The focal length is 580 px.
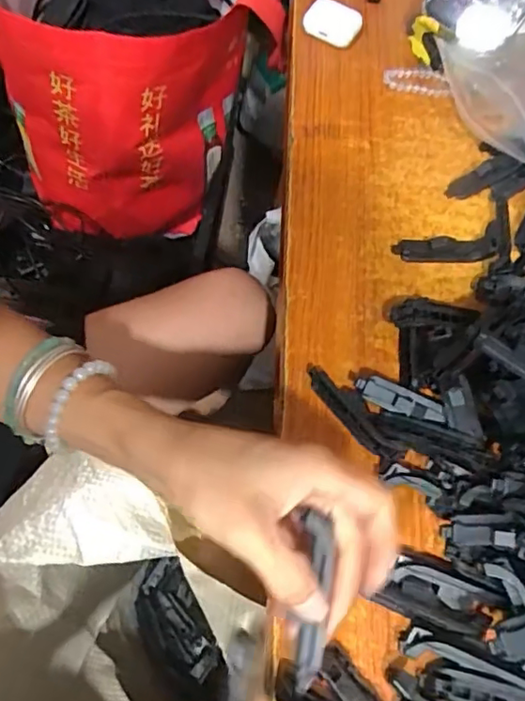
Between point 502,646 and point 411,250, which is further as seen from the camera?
point 411,250

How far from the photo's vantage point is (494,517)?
0.32 meters

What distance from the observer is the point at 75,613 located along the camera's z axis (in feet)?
1.64

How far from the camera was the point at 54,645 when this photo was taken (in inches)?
18.32

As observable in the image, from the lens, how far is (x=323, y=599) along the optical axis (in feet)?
0.85

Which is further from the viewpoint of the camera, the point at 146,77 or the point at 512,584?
the point at 146,77

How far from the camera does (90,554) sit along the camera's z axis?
421 millimetres

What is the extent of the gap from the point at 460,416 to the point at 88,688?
42.8 cm

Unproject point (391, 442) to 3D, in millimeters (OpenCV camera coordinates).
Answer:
(79, 56, 360)

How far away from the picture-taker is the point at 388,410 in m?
0.37

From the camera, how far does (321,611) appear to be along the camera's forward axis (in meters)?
0.26

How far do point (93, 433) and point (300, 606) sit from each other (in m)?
0.13

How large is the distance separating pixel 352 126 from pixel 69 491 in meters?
0.37

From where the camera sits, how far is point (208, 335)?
1.549ft

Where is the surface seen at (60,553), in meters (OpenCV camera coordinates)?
(-0.145, 0.145, 0.412)

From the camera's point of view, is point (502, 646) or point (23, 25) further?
point (23, 25)

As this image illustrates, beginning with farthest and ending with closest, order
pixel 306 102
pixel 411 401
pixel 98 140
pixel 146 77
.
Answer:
pixel 98 140 → pixel 146 77 → pixel 306 102 → pixel 411 401

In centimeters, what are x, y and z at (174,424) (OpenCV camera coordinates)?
(-4.3, 3.6, 28.1)

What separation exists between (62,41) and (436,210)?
1.188ft

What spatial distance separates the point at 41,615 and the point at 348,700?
0.25m

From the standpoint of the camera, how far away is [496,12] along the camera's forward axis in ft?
1.66

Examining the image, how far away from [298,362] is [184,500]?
0.496 ft

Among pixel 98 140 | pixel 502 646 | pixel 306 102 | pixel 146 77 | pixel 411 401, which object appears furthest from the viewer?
pixel 98 140
